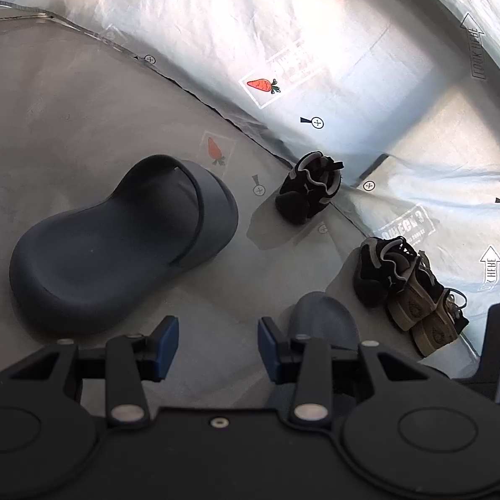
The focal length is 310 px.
Suppose the image is mirrored so that its left and right trade places. Is the dark grey slide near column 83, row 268 then on the right or left side?
Right.
Which is nearer the left edge of the frame, the black sneaker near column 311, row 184 or the dark grey slide?
The dark grey slide.
For which would a laser rangefinder at the camera measure a longer light flight time: the black sneaker or the dark grey slide?
The black sneaker.
